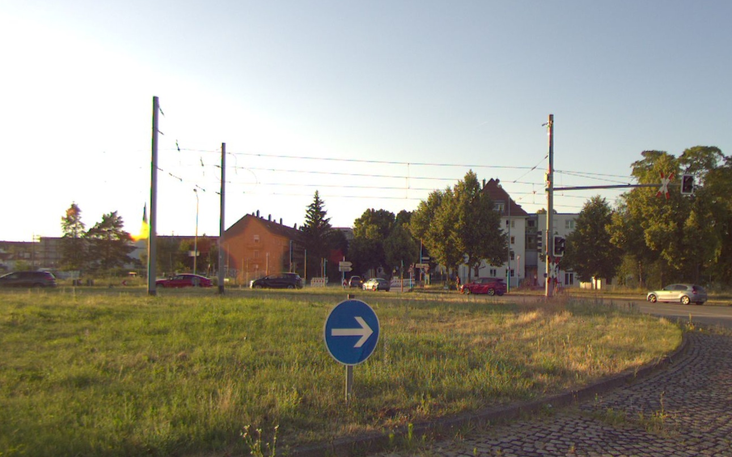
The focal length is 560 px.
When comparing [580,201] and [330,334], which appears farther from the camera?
[580,201]

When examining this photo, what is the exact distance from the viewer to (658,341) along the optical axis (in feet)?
31.0

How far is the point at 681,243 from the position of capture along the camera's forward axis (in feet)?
139

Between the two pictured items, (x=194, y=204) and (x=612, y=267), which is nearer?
(x=612, y=267)

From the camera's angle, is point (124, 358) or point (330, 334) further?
point (124, 358)

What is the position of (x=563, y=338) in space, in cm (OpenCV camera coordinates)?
(370, 198, 1007)

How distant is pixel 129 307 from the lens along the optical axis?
527 inches

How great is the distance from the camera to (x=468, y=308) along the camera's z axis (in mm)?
16548

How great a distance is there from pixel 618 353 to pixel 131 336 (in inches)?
299

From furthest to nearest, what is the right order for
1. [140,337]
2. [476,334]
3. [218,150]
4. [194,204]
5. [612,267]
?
1. [194,204]
2. [612,267]
3. [218,150]
4. [476,334]
5. [140,337]

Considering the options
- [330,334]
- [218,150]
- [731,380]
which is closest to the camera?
[330,334]

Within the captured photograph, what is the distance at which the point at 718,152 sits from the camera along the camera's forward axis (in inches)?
1968

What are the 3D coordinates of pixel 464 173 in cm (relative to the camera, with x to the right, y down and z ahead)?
(1044, -562, 5886)

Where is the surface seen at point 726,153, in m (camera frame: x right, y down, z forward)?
(33.28, -6.68, 49.25)

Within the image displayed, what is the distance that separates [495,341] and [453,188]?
168ft

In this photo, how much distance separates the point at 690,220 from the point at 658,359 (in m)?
39.4

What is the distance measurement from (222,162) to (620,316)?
25.9 metres

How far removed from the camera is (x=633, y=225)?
45.8 m

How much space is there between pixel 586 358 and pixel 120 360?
615 centimetres

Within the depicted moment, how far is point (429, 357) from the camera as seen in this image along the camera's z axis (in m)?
7.08

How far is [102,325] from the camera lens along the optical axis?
385 inches

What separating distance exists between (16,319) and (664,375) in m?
11.1

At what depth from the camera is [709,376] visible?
22.9 feet
